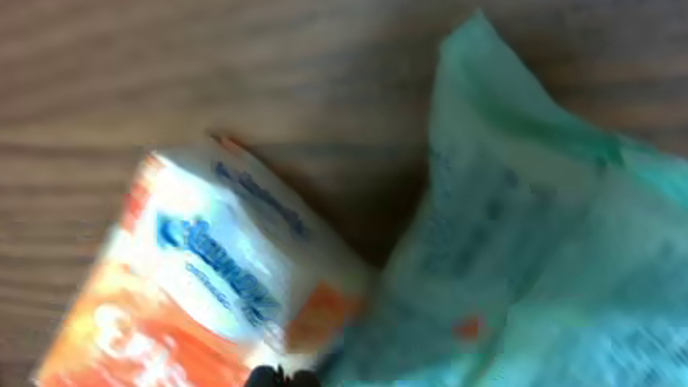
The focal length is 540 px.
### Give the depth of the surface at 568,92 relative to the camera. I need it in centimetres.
10.9 centimetres or so.

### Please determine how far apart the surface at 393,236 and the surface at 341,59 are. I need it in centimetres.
4.1 centimetres

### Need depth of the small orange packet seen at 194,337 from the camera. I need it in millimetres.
Depth: 107 millimetres.

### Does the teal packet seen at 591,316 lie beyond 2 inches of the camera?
Yes.

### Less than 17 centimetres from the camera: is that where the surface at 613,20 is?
Yes.

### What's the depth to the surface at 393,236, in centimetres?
12.3 centimetres, roughly.

